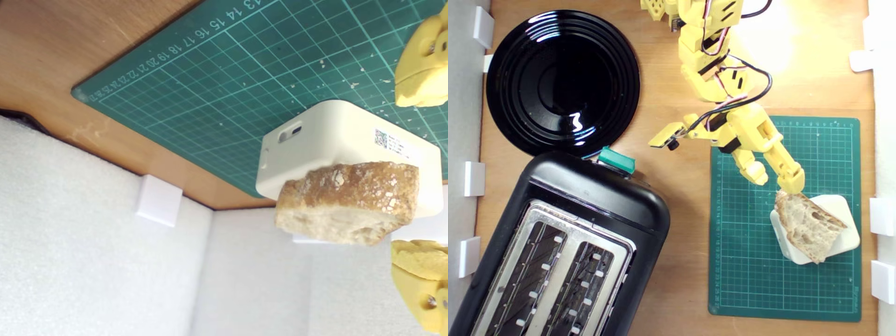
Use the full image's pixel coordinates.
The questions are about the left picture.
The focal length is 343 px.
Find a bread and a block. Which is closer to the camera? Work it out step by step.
Bread: pixel (346, 200), depth ~ 23.6 cm
Block: pixel (340, 135), depth ~ 27.0 cm
Comparison: 23.6 < 27.0
Closer: bread
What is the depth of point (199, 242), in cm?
62.9
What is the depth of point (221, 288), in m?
0.58
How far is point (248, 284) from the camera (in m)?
0.55
